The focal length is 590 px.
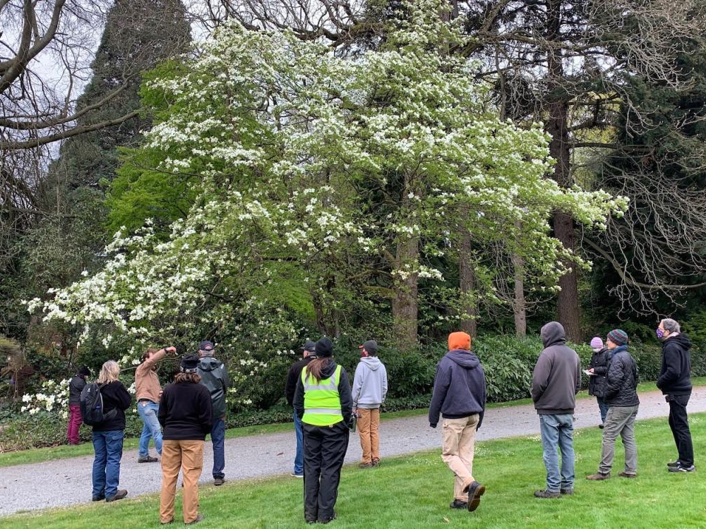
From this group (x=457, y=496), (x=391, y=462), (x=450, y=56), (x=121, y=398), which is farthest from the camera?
(x=450, y=56)

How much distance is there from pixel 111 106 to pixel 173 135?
16.5 m

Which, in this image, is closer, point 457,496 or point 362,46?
point 457,496

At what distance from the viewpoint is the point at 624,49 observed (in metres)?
17.5

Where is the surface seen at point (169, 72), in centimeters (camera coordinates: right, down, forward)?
(-475, -500, 1542)

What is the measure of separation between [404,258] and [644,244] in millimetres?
12855

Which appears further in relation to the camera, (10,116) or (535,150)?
(10,116)

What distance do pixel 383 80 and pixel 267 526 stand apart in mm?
9422

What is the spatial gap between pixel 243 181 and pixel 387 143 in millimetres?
3588

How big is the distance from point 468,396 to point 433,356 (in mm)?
10777

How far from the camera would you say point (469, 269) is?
593 inches

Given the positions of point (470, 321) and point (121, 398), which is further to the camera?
point (470, 321)

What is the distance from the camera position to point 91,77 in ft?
81.1

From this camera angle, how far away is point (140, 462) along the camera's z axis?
10329 mm

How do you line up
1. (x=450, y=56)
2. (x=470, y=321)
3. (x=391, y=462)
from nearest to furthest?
(x=391, y=462)
(x=450, y=56)
(x=470, y=321)

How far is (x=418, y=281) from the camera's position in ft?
59.2

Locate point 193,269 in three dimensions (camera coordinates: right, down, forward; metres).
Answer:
(-2.80, 0.09, 10.41)

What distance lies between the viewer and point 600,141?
2332cm

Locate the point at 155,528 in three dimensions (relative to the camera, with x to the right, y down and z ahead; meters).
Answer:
(-2.08, 2.79, 6.27)

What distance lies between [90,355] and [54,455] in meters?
6.74

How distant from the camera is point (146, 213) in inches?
583

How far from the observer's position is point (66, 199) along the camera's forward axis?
20.7m

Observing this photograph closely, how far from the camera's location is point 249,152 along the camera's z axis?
11.2 m
